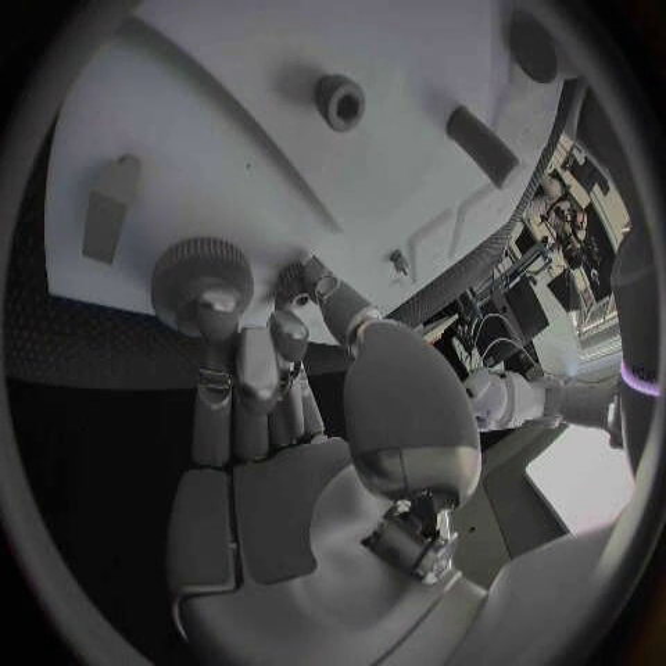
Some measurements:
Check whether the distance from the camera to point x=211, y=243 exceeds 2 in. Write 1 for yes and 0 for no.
1

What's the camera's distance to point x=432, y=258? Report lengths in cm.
Roughly 20.0 cm

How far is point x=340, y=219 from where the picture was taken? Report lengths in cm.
Roughly 9.8 cm

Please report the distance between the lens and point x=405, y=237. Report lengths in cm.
Roughly 15.5 cm

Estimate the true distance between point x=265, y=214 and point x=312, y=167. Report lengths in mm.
Roughly 33 mm

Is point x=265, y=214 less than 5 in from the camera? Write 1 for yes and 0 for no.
1

